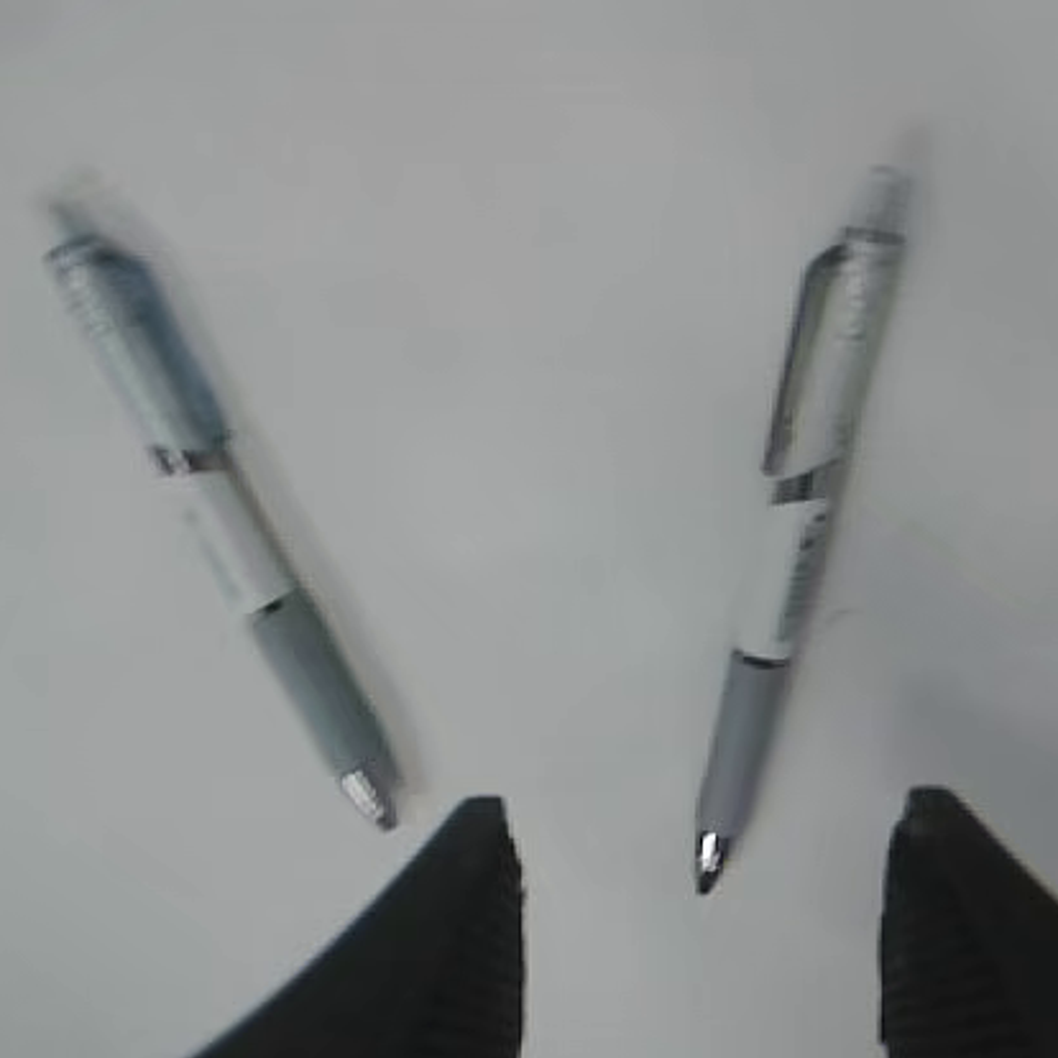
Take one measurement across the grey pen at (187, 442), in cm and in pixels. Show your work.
Physical span: about 14.7 cm
Endpoints: (68, 205), (381, 826)
Span in pixels = sqrt((381 - 68)^2 + (826 - 205)^2) = 695 px
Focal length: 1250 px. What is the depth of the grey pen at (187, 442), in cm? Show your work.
Distance from the camera = focal length * physical span / span in pixels = 1250 * 14.7 / 695 = 26.4 cm
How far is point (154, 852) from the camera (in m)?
0.300
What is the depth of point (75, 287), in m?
0.259
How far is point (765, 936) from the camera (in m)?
0.275
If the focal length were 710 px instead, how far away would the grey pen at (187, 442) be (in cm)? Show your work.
Distance from the camera = focal length * physical span / span in pixels = 710 * 14.7 / 695 = 15.0 cm
